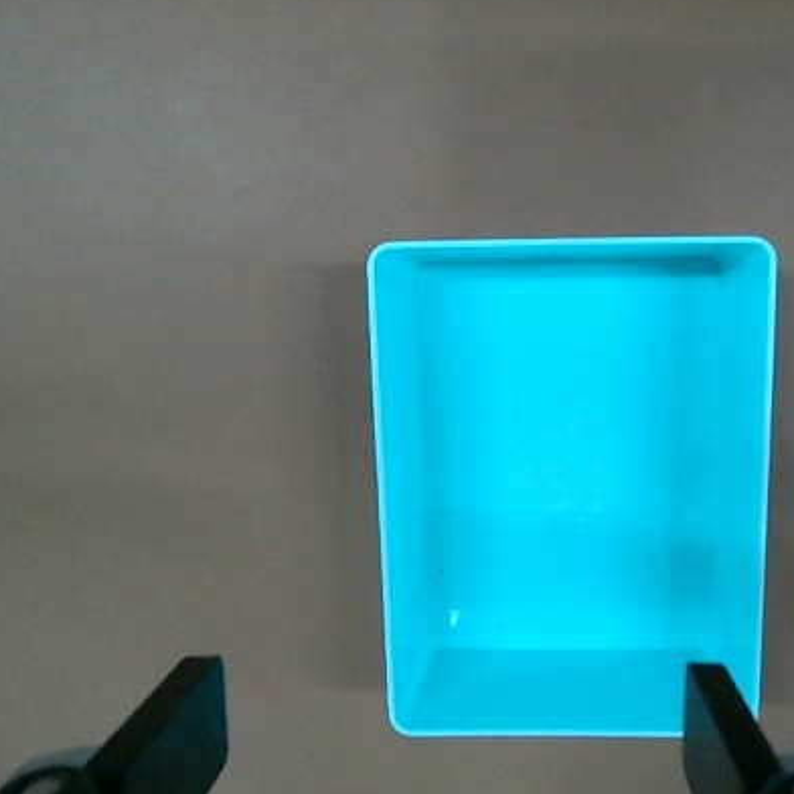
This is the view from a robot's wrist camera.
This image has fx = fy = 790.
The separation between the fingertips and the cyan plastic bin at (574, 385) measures 413 millimetres.
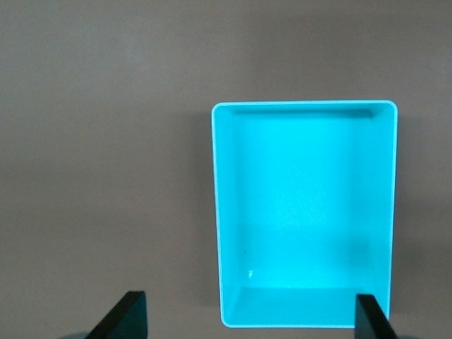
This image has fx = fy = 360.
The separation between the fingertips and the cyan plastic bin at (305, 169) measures 413 millimetres.
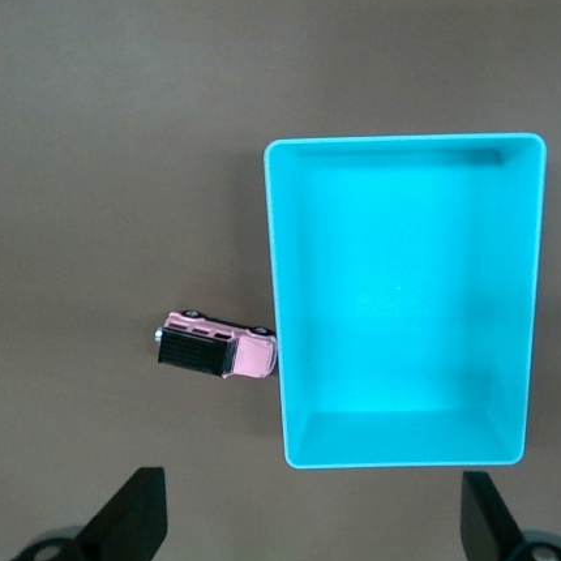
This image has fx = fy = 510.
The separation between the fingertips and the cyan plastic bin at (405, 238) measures 407 millimetres.
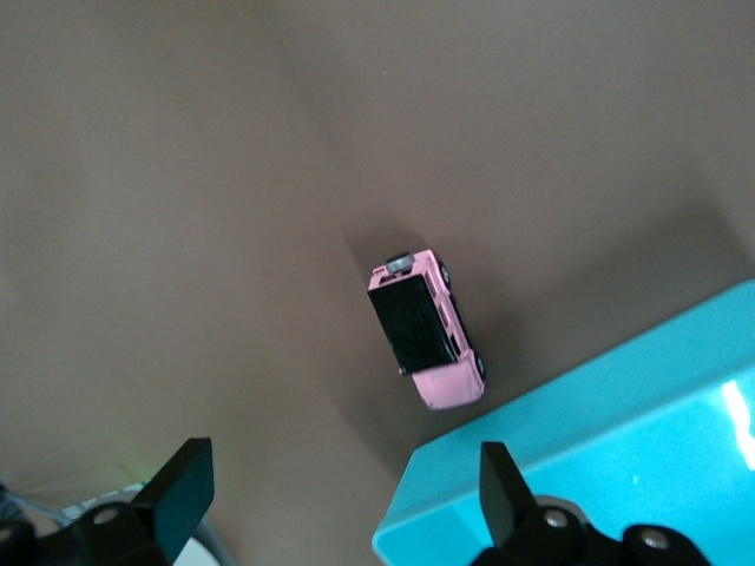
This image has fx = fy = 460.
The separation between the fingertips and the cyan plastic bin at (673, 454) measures 312 millimetres.
